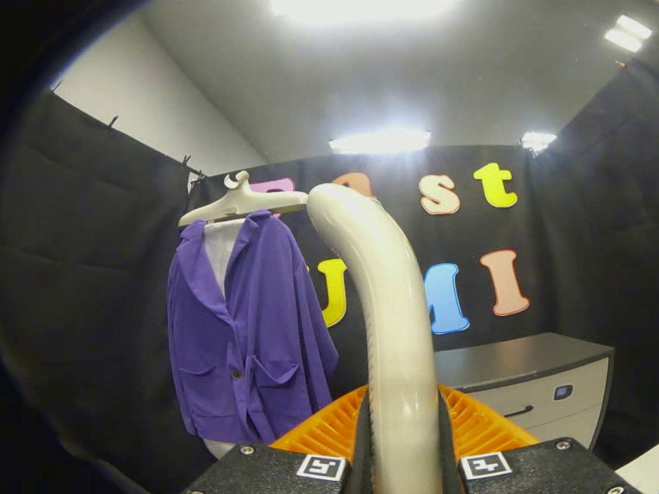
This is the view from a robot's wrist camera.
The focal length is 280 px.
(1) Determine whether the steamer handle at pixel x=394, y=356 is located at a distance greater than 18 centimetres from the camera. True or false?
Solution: false
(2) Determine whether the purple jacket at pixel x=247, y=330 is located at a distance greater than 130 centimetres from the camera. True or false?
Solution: false
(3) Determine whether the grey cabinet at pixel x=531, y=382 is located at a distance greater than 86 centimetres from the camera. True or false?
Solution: false
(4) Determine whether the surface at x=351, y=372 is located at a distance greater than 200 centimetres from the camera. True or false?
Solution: false
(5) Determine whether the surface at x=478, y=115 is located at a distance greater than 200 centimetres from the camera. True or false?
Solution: true
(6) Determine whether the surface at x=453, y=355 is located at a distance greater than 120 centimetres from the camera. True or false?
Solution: false
